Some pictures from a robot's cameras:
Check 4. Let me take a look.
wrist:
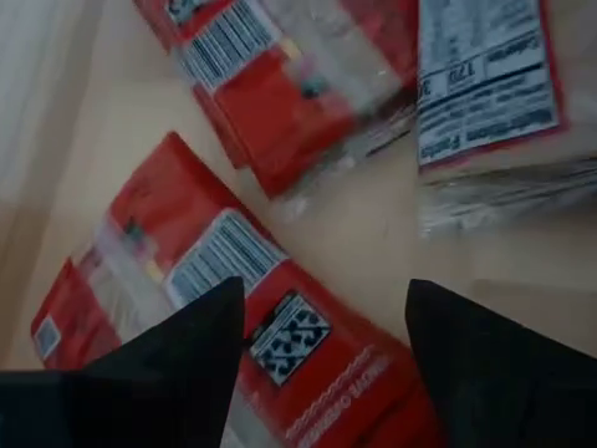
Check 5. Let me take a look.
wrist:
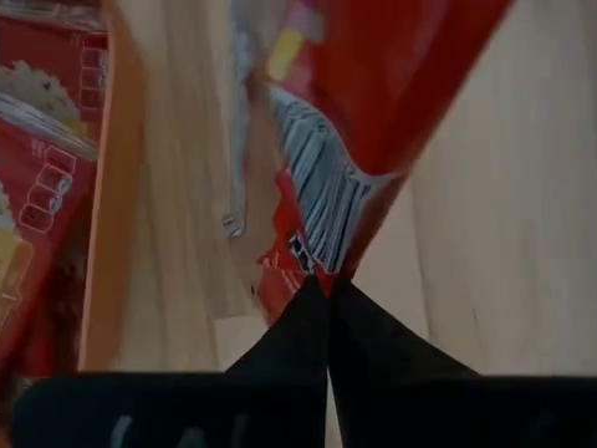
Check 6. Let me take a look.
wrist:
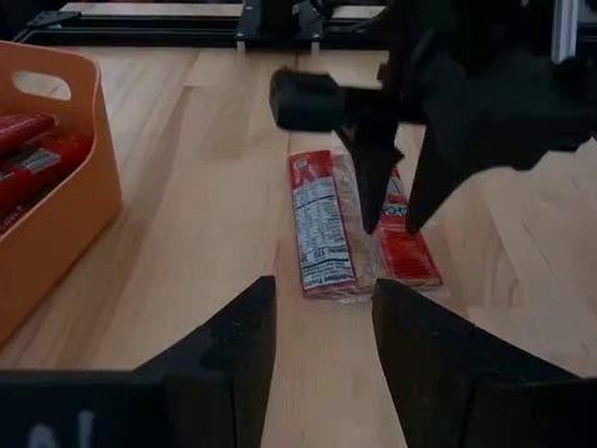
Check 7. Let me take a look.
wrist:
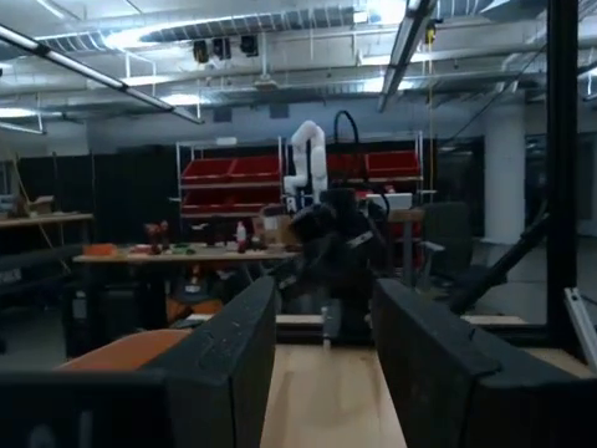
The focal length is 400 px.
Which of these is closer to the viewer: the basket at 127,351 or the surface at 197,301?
basket at 127,351
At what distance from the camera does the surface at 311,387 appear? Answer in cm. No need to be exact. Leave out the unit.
59
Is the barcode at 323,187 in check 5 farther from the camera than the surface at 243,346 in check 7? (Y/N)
Y
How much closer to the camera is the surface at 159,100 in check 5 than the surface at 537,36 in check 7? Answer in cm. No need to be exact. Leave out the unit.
389
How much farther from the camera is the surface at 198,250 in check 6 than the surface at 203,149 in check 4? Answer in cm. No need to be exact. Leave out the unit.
15
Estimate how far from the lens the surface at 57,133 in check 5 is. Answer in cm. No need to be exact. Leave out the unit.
18
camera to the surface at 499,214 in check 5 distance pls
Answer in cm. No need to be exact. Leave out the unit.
25
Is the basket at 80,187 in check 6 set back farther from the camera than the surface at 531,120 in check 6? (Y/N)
Y
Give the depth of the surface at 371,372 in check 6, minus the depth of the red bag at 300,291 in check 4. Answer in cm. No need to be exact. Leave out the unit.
13
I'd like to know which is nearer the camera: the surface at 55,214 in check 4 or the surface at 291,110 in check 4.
surface at 291,110 in check 4
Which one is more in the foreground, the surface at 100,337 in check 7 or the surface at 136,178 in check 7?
surface at 100,337 in check 7
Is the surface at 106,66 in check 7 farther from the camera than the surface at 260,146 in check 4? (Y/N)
Y
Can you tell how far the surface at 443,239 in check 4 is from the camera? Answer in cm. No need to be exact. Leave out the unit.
13
